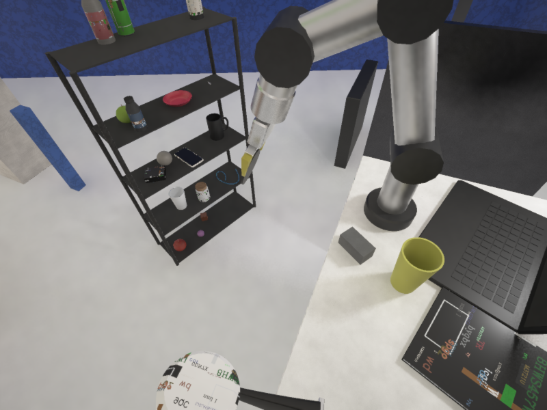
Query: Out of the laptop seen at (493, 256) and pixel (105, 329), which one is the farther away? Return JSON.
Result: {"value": "pixel (105, 329)"}
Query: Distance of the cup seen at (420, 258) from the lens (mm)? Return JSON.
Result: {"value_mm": 551}
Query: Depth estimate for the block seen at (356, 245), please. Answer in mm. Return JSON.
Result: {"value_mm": 605}
